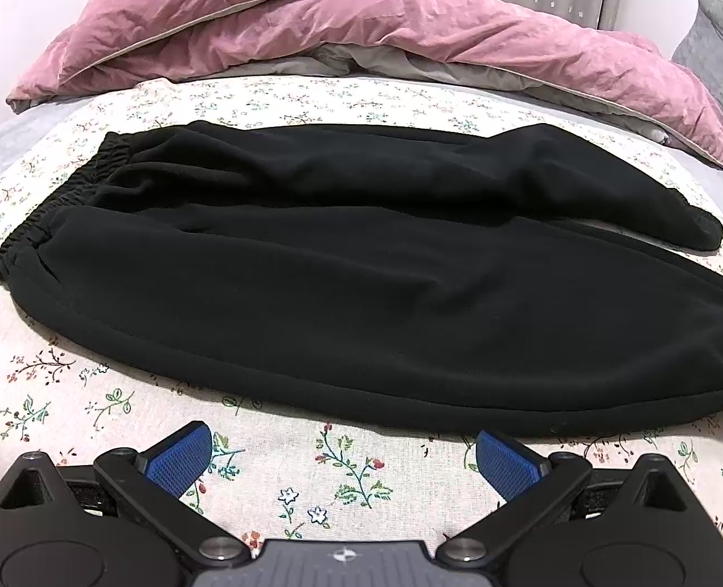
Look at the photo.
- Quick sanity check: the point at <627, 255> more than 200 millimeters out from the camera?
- Yes.
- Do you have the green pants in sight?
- No.
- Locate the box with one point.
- I can't see the box here.
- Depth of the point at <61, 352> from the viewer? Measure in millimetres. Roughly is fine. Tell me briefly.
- Roughly 215 millimeters from the viewpoint.
